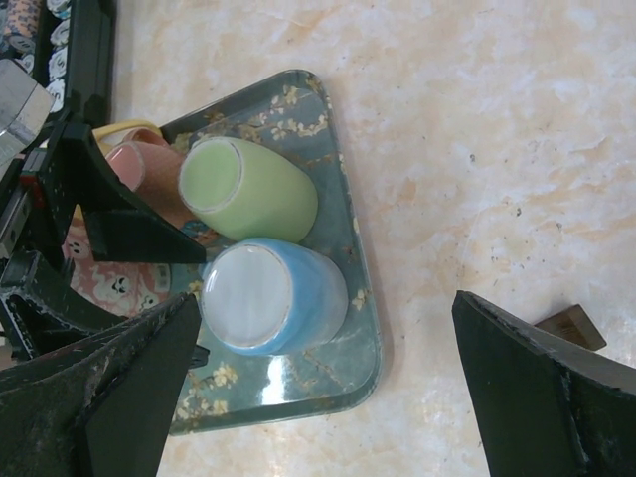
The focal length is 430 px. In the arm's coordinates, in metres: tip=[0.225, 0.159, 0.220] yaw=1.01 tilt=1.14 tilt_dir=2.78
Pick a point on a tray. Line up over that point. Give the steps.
Tray: pixel (246, 390)
Going straight down, the gripper lands at: (433, 324)
Gap right in the picture ≈ -0.167 m
Gap up in the picture ≈ -0.055 m
Picture right, in the arm's axes = (cos(yaw), sin(yaw)) = (cos(1.01), sin(1.01)) = (0.532, 0.847)
Picture up, in the arm's axes = (-sin(yaw), cos(yaw)) = (-0.847, 0.532)
Move = gap right × picture right + gap up × picture up = -0.167 × (0.532, 0.847) + (-0.055) × (-0.847, 0.532) = (-0.042, -0.171) m
New position = tip + move = (0.225, 0.159) + (-0.042, -0.171) = (0.183, -0.012) m
Distance to move = √((-0.042)² + (-0.171)²) = 0.176 m
Lined up before moving (within 0.02 m)? 0.176 ≥ 0.02, so no
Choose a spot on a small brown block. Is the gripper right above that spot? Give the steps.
Small brown block: pixel (568, 325)
Going straight down, the gripper lands at: (433, 324)
Gap right in the picture ≈ 0.093 m
Gap up in the picture ≈ -0.003 m
Picture right, in the arm's axes = (cos(yaw), sin(yaw)) = (cos(1.01), sin(1.01)) = (0.532, 0.847)
Picture up, in the arm's axes = (-sin(yaw), cos(yaw)) = (-0.847, 0.532)
Move = gap right × picture right + gap up × picture up = 0.093 × (0.532, 0.847) + (-0.003) × (-0.847, 0.532) = (0.052, 0.077) m
New position = tip + move = (0.225, 0.159) + (0.052, 0.077) = (0.277, 0.236) m
Distance to move = √(0.052² + 0.077²) = 0.093 m
Lined up (within 0.02 m)? 0.093 ≥ 0.02, so no
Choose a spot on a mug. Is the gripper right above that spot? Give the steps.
Mug: pixel (275, 288)
Going straight down, the gripper lands at: (433, 324)
Gap right in the picture ≈ -0.085 m
Gap up in the picture ≈ 0.021 m
Picture right, in the arm's axes = (cos(yaw), sin(yaw)) = (cos(1.01), sin(1.01)) = (0.532, 0.847)
Picture up, in the arm's axes = (-sin(yaw), cos(yaw)) = (-0.847, 0.532)
Move = gap right × picture right + gap up × picture up = -0.085 × (0.532, 0.847) + 0.021 × (-0.847, 0.532) = (-0.063, -0.061) m
New position = tip + move = (0.225, 0.159) + (-0.063, -0.061) = (0.162, 0.098) m
Distance to move = √((-0.063)² + (-0.061)²) = 0.088 m
Lined up (within 0.02 m)? 0.088 ≥ 0.02, so no
